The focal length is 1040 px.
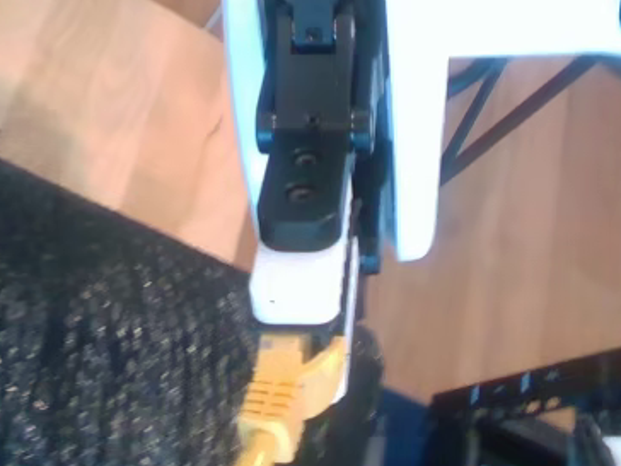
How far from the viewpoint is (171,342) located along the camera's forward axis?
55.5 centimetres

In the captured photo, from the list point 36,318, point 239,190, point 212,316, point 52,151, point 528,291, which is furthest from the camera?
point 528,291

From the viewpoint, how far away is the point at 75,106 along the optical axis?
2.196ft

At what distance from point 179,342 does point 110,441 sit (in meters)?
0.065

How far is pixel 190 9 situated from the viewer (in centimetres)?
175.1

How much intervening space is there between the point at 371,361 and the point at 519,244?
1527mm

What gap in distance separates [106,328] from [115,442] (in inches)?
2.25

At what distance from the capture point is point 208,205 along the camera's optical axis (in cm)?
70.7

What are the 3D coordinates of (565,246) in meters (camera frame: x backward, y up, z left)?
(-2.194, -0.028, -0.533)

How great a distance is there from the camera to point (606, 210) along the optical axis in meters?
2.303

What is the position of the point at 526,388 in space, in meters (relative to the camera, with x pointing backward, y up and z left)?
(-0.661, -0.097, -0.135)

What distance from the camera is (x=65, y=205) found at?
54.0cm

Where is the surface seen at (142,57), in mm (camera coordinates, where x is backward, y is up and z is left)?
(-706, 121, 115)

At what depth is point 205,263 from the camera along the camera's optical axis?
581 mm

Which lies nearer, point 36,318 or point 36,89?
point 36,318

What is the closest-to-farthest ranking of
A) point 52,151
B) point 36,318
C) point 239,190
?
point 36,318
point 52,151
point 239,190

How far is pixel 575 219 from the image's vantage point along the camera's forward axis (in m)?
2.235

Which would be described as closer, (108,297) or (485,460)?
(108,297)

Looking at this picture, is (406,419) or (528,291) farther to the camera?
(528,291)

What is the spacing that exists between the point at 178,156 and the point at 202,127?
1.23 inches

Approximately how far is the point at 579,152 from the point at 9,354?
1.963m

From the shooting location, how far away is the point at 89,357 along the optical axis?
52.6cm

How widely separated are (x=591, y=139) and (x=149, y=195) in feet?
5.990
